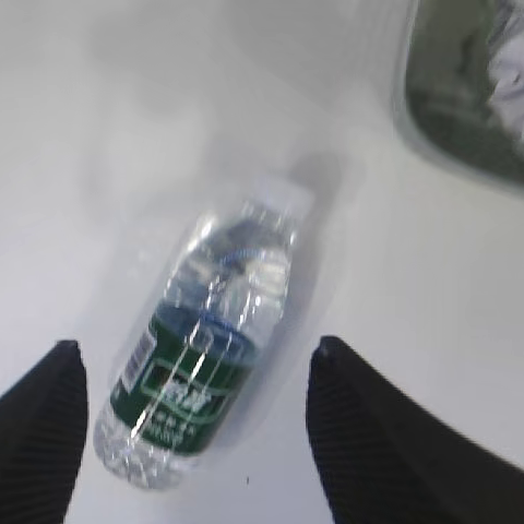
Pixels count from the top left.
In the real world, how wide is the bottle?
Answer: Around 2.2 in, I'd say.
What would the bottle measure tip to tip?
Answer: About 6.2 in, I think.
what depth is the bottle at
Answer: It's about 10.1 in away.
